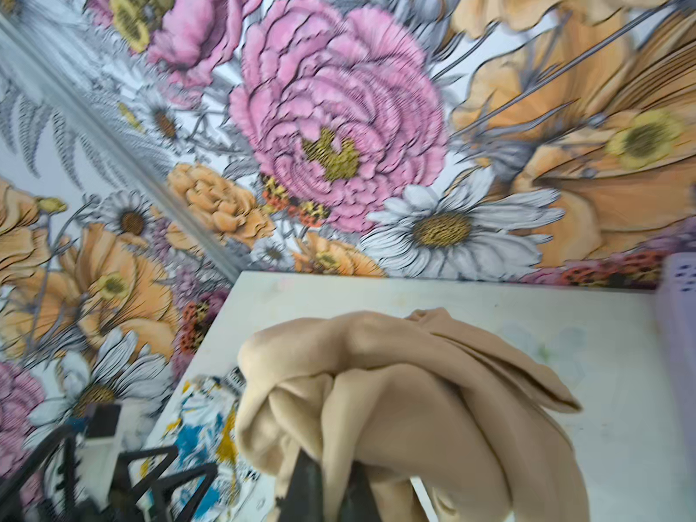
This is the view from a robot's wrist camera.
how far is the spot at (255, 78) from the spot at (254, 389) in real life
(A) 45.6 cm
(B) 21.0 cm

(A) 45.6 cm

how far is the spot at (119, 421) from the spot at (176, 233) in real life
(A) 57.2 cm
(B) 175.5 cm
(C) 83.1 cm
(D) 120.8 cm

(A) 57.2 cm

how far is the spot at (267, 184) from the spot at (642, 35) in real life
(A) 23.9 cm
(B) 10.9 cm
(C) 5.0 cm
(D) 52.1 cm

(D) 52.1 cm

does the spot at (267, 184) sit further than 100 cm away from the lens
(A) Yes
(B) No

(B) No

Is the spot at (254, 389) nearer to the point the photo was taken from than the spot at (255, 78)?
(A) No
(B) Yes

(B) Yes

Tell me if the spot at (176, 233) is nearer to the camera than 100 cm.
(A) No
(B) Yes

(B) Yes

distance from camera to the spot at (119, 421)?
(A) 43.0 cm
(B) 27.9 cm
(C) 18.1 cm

(B) 27.9 cm

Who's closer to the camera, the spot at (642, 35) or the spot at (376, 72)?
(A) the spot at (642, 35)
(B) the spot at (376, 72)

(A) the spot at (642, 35)

